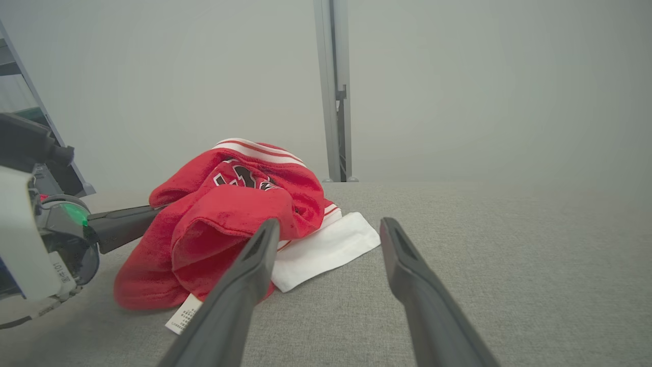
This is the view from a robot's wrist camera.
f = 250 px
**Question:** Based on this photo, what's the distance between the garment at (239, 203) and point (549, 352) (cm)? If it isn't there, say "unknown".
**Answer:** about 24.7 cm

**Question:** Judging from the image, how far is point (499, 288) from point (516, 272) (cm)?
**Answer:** about 2.9 cm

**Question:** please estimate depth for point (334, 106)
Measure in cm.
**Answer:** about 66.7 cm

